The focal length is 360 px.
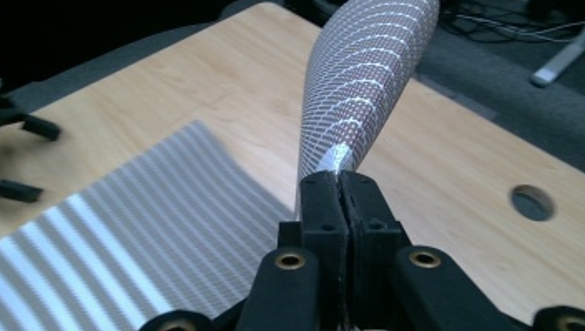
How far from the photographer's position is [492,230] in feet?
1.24

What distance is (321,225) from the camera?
8.0 cm

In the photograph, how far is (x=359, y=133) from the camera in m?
0.14

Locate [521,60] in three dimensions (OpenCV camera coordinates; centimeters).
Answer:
(102.9, -47.1, 159.4)

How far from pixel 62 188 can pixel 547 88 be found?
1.73m

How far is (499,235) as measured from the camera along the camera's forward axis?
14.78 inches

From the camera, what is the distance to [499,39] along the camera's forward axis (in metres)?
1.69

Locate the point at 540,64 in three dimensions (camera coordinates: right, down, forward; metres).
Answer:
(1.109, -0.452, 1.576)

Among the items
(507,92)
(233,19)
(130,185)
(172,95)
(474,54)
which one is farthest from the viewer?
(474,54)

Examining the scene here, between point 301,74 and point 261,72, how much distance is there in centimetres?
6.0

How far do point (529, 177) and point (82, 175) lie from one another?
0.54 m

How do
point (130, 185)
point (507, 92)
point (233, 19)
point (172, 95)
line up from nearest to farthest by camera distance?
point (130, 185) < point (172, 95) < point (233, 19) < point (507, 92)

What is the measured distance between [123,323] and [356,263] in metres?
0.32

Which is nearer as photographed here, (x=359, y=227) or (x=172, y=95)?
(x=359, y=227)

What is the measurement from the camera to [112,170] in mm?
442

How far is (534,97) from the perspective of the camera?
144.6cm

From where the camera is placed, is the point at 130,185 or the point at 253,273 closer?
the point at 253,273

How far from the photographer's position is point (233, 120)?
0.49 m

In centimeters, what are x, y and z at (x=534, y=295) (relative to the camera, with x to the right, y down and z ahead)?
(23.3, 12.5, 33.6)

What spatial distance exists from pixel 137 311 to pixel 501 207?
15.49 inches

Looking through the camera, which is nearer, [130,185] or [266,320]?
[266,320]

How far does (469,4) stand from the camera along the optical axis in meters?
1.86

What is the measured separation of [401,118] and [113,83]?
0.42 meters
